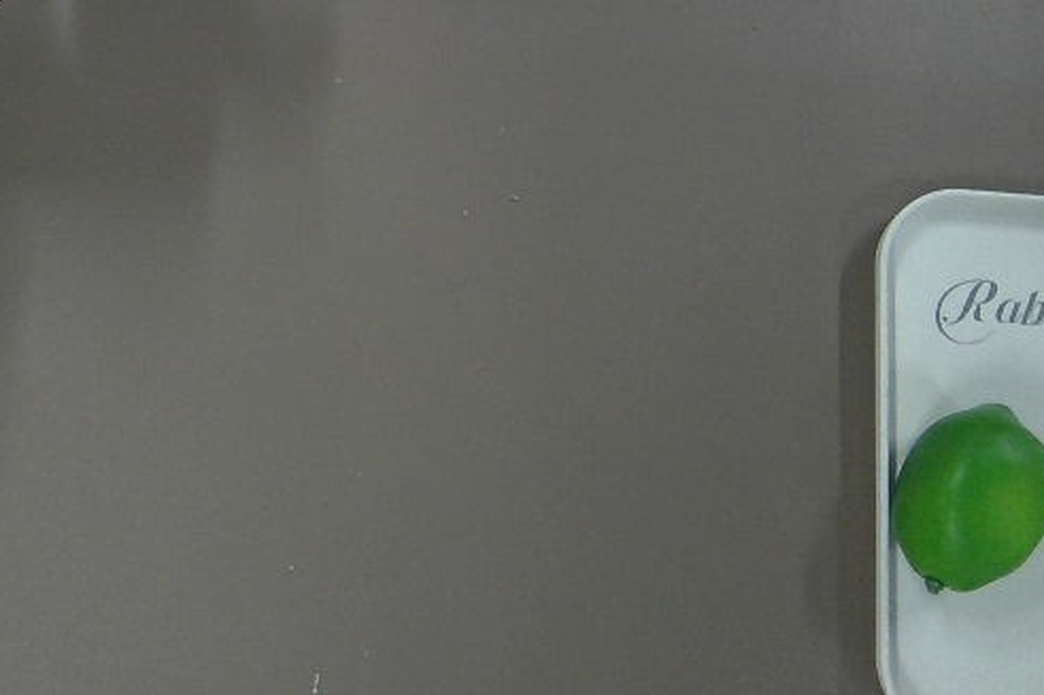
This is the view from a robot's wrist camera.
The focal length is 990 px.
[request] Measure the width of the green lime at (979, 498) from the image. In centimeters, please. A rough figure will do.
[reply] 7 cm.
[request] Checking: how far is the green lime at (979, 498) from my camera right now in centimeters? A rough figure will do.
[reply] 35 cm.
